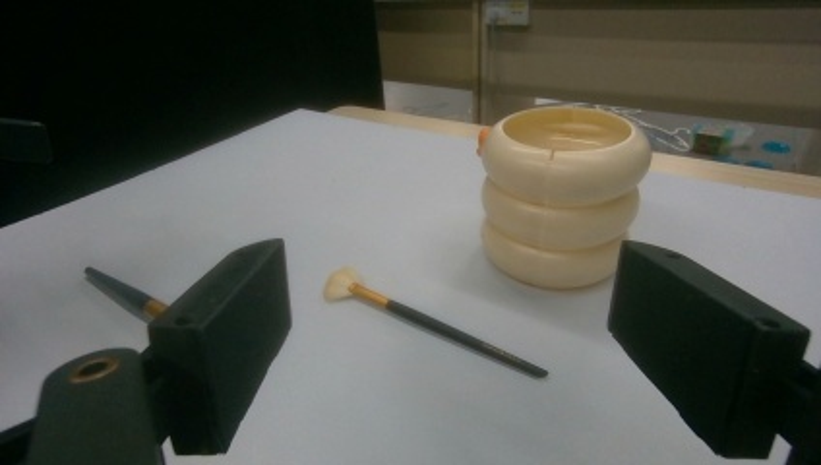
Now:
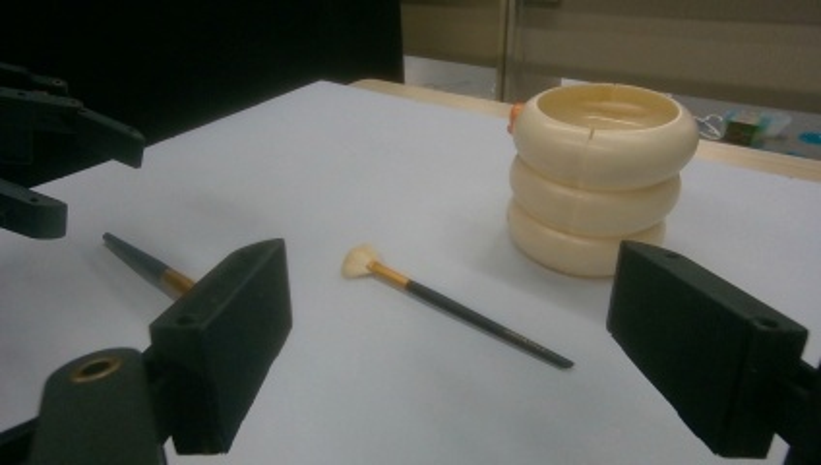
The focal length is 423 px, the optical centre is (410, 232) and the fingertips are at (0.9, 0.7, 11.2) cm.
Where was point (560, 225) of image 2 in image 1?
[530, 241]
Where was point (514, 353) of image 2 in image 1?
[491, 366]
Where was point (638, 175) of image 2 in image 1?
[597, 191]
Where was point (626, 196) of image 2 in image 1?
[588, 211]
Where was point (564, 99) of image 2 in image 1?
[528, 123]
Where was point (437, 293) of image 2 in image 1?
[416, 311]
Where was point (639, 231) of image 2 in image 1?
[605, 243]
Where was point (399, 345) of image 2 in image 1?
[382, 363]
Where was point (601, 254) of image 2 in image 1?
[570, 267]
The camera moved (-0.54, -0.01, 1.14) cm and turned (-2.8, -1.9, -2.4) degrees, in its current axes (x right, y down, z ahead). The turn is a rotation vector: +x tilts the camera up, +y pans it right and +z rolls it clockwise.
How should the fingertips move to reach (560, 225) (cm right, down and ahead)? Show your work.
Same point in image 1: (530, 241)
Lens distortion: small
Without the rotation = (530, 241) rotated by (2.8, 1.9, 2.4) degrees = (545, 226)
Shift in x = 545 - 560 = -15 px
Pixels from centre = 545 - 410 = 135 px
Depth = (focal length × move right - pixels from centre × move ahead) / shift = (423 × (-0.54) - 135 × 1.14) / (-15) = (-228.42 - 153.9) / (-15) = -382.32 / (-15) = 25.5 cm
Right of the camera = (x - centre x) × depth / focal length = (560 - 410) × 25.5 / 423 = 9.0 cm
Down from the camera = (y - centre y) × depth / focal length = (225 - 232) × 25.5 / 423 = -0.4 cm
Offset = (right, down, depth) - fingertips = (9.0, -0.4, 25.5) - (0.9, 0.7, 11.2) = (8.1, -1.1, 14.3) cm
Between the fingers? no
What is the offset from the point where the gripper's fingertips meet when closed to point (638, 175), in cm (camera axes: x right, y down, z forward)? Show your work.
Same point in image 1: (597, 191)
Lens distortion: small
Without the rotation = (597, 191) rotated by (2.8, 1.9, 2.4) degrees = (617, 178)
Shift in x = 617 - 638 = -21 px
Pixels from centre = 617 - 410 = 207 px
Depth = (focal length × move right - pixels from centre × move ahead) / shift = (423 × (-0.54) - 207 × 1.14) / (-21) = (-228.42 - 235.98) / (-21) = -464.4 / (-21) = 22.1 cm
Right of the camera = (x - centre x) × depth / focal length = (638 - 410) × 22.1 / 423 = 11.9 cm
Down from the camera = (y - centre y) × depth / focal length = (175 - 232) × 22.1 / 423 = -3.0 cm
Offset = (right, down, depth) - fingertips = (11.9, -3.0, 22.1) - (0.9, 0.7, 11.2) = (11.0, -3.7, 10.9) cm
Between the fingers? no
